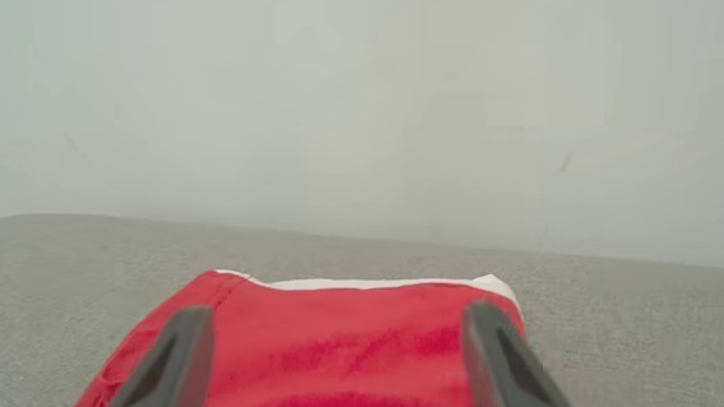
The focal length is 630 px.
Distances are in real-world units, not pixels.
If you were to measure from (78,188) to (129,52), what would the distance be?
0.740 feet

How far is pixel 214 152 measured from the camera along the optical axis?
686 mm

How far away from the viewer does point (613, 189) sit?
1.652 ft

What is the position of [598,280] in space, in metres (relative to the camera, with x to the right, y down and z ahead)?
(0.142, 0.045, 0.368)

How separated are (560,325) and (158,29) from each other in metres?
0.51

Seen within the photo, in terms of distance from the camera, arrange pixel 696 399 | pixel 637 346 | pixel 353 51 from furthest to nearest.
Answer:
pixel 353 51, pixel 637 346, pixel 696 399

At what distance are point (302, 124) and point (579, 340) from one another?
38.0 cm

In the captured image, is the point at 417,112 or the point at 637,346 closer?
the point at 637,346

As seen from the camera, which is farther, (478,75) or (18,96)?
(18,96)

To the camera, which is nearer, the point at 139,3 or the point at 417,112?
the point at 417,112

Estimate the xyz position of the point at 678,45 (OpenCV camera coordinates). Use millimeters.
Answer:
(220, -108, 450)

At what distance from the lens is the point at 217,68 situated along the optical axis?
642 mm

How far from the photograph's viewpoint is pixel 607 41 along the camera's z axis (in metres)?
0.47

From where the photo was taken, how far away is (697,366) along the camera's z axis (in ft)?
0.89

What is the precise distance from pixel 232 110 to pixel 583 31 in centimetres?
34.3

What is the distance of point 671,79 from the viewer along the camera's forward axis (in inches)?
18.06

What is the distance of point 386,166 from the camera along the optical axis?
1.941 feet

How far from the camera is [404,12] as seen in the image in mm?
534

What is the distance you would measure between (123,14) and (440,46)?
1.136ft

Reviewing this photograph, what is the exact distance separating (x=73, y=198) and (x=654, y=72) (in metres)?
0.70

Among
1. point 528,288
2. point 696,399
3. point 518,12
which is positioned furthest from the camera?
point 518,12

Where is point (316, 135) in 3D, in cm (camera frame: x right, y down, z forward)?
(-4.3, -6.4, 61.7)

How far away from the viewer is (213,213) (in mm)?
721
